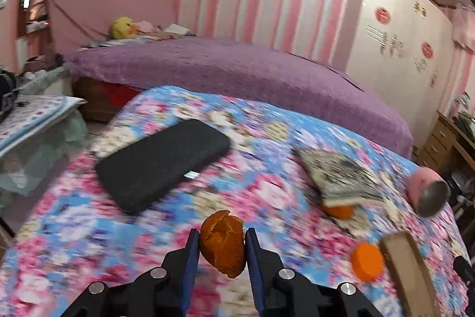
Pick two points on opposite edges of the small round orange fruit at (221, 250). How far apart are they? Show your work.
Real size: about 3.5 cm
Opposite edges: (220, 210), (223, 273)
Apparent size = sqrt((223 - 220)^2 + (273 - 210)^2) = 63 px
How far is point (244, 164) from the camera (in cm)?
23.8
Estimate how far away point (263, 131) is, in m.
0.290
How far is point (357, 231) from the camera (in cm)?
18.9
